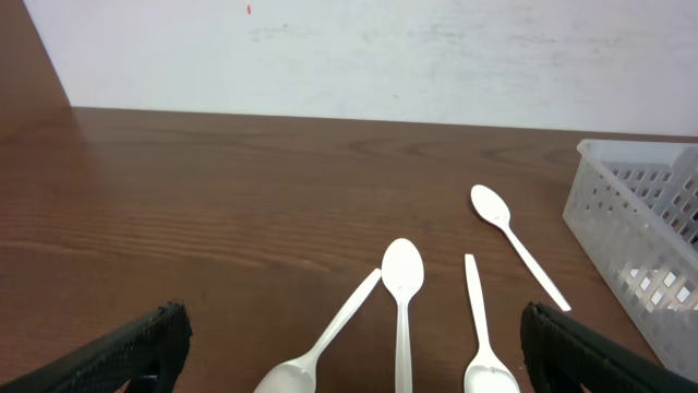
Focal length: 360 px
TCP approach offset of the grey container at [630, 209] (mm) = 175
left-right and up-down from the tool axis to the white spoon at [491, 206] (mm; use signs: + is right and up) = (156, -111)
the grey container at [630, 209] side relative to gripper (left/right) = right
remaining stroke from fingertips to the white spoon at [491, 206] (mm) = 279
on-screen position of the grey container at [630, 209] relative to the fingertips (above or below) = above
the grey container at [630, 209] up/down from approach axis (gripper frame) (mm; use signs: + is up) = -59
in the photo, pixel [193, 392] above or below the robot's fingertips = below
